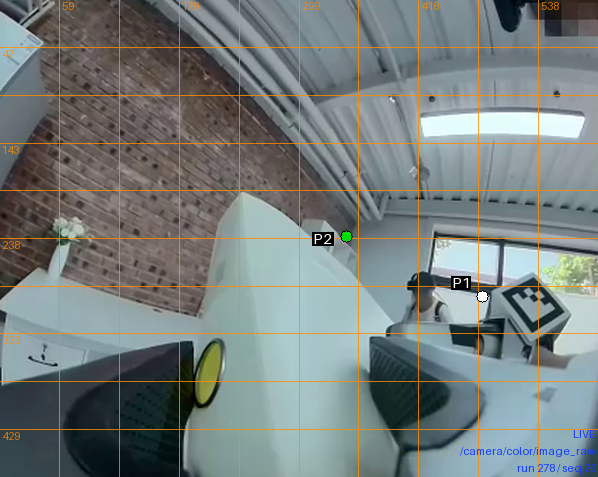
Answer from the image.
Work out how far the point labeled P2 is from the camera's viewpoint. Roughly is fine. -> The picture puts the point labeled P2 at a depth of 3.1 m.
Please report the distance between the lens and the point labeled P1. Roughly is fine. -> The z-distance from the camera to the point labeled P1 is 2.1 m.
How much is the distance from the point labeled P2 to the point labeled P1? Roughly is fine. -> The straight-line distance between the point labeled P2 and the point labeled P1 is 2.0 m.
